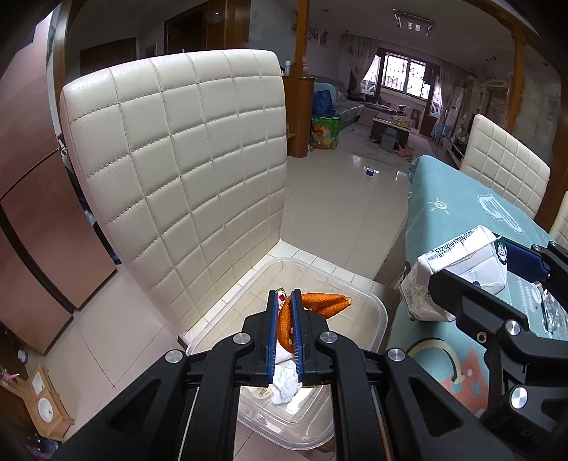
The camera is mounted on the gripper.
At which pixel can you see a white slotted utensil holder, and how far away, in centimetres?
Not in view
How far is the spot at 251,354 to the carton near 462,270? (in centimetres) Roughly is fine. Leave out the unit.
10
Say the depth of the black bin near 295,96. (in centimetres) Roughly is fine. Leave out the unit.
No black bin in this image
